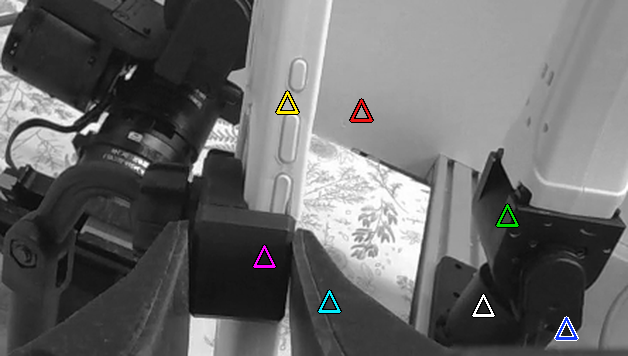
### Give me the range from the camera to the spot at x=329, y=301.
about 0.098 m

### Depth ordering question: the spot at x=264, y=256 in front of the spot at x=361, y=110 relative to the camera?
yes

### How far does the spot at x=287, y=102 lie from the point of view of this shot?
about 0.127 m

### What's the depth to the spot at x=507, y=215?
about 0.361 m

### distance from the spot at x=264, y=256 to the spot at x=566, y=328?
about 0.300 m

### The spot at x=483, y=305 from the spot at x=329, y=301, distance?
about 0.335 m

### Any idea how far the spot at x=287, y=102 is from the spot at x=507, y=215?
about 0.264 m

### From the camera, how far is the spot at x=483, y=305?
about 0.409 m

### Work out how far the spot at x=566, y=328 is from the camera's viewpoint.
about 0.375 m

